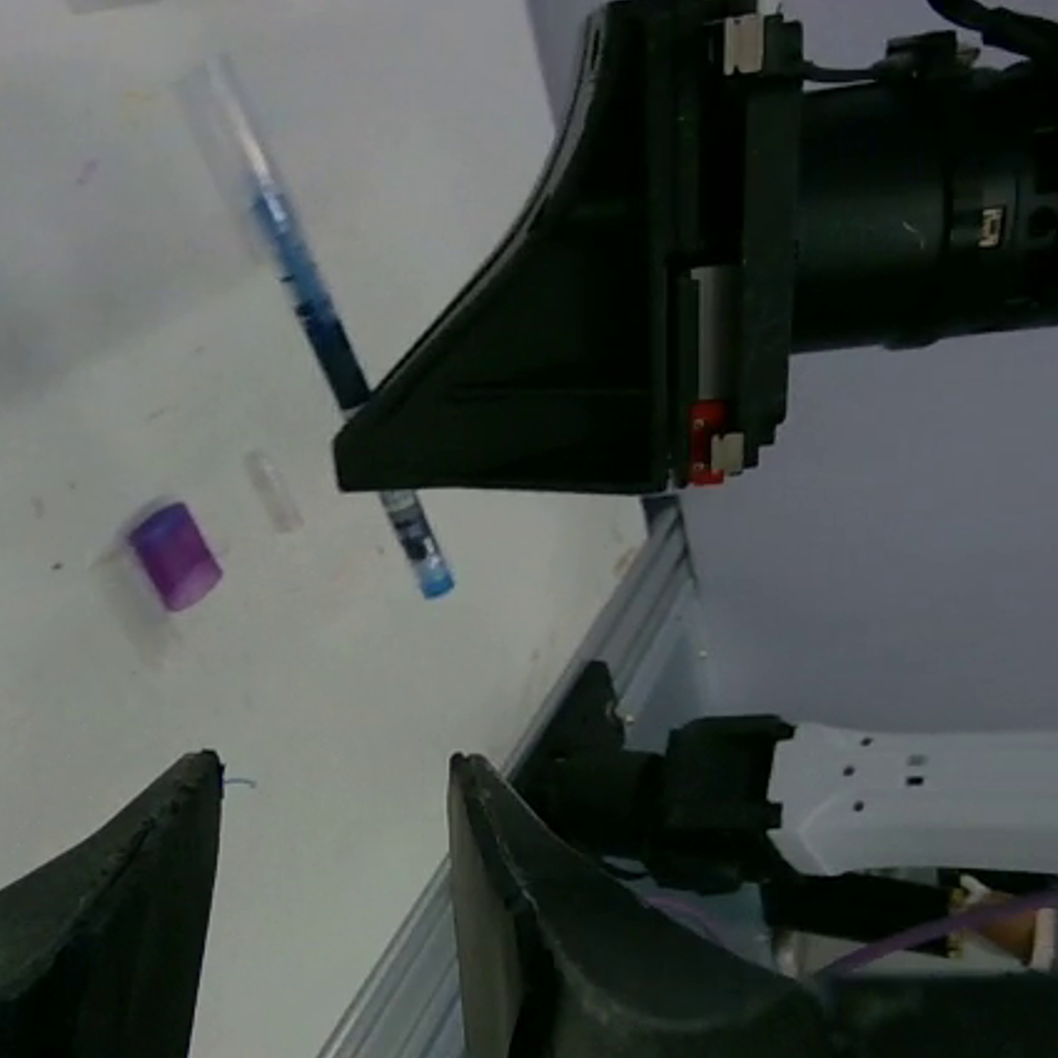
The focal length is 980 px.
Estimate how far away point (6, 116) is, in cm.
30.1
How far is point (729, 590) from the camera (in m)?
0.795
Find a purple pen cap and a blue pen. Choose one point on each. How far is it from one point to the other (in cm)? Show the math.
Purple pen cap: pixel (165, 540), depth ≈ 34.1 cm
Blue pen: pixel (325, 328), depth ≈ 23.3 cm
Gap in the image plane ≈ 7.8 cm
Depth gap = 34.1 - 23.3 = 10.8 cm
Distance = √(gap in the image plane² + depth gap²) = √(7.8² + 10.8²) = 13.3 cm
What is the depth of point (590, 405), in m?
0.214
